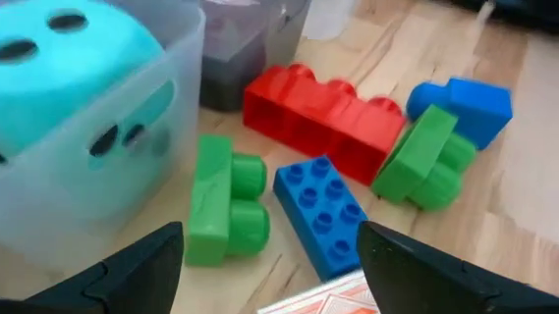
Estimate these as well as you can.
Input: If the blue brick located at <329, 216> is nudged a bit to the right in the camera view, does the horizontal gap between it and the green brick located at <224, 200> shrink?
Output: No.
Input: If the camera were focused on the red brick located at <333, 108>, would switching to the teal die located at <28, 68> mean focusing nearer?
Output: Yes.
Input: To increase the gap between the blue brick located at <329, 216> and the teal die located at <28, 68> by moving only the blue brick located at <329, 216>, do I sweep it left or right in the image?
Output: Right.
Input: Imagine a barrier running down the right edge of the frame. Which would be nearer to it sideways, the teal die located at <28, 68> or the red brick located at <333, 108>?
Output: The red brick.
